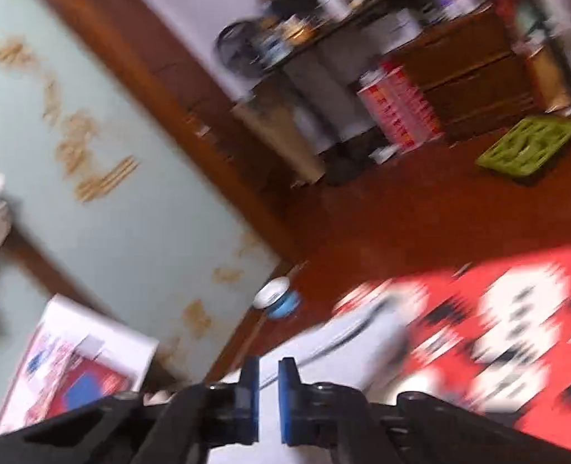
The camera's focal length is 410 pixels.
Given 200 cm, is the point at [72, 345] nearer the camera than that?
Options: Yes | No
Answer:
Yes
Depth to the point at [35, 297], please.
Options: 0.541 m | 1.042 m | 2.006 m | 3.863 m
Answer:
1.042 m
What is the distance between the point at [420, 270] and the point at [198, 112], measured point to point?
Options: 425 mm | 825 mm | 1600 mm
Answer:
1600 mm
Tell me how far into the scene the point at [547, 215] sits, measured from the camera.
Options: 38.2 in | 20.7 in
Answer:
38.2 in
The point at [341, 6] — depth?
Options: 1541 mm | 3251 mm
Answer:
1541 mm
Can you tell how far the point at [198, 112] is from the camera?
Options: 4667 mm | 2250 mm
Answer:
2250 mm
